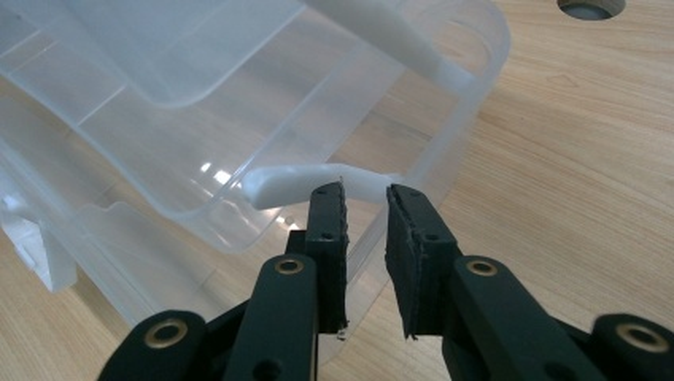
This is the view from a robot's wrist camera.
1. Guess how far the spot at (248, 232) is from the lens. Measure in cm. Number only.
23.7
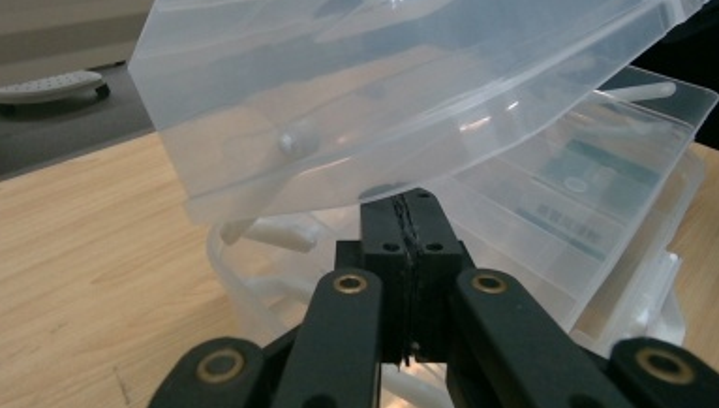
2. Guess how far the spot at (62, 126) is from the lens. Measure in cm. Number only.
151.4
